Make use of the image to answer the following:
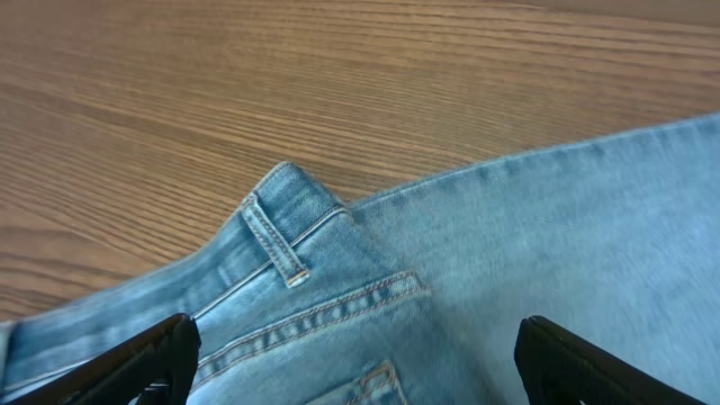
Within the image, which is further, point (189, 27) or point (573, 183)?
point (189, 27)

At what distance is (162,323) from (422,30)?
248 mm

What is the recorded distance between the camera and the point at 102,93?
11.33 inches

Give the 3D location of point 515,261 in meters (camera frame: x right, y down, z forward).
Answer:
(0.083, 0.032, 0.191)

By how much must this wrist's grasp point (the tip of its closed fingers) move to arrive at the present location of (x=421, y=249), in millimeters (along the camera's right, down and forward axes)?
(36, -8, 106)

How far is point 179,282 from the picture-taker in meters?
0.210

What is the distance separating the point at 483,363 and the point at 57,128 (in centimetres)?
34.0

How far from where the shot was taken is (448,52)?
248 millimetres

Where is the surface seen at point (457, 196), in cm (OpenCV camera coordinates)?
(5.8, -0.3, 20.9)

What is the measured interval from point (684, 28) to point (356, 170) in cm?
22.3

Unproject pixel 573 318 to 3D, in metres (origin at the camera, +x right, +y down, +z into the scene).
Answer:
(0.105, 0.057, 0.176)

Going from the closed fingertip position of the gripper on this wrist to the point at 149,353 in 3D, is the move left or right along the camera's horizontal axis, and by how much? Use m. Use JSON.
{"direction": "left", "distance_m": 0.042}

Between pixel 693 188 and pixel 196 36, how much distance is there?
1.144ft

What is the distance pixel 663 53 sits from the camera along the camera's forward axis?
0.728 ft

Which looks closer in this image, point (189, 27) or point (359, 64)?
point (359, 64)

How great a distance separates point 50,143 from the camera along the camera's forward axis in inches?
10.89

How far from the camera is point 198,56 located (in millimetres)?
286

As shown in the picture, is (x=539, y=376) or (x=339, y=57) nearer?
(x=539, y=376)

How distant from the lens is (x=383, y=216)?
0.694ft

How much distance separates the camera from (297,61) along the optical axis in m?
0.267

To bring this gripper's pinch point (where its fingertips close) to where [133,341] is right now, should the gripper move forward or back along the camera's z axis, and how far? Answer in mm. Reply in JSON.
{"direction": "back", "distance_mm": 20}

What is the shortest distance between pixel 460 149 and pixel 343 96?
0.087 metres

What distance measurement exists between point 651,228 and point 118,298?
298 mm

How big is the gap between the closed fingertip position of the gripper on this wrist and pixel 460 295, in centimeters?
10.9

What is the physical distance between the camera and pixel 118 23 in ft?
1.045

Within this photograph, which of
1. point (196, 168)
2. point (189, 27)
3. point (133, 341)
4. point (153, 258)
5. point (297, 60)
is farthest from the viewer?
point (189, 27)

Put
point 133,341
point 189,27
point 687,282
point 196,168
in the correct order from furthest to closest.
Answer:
point 189,27
point 196,168
point 687,282
point 133,341
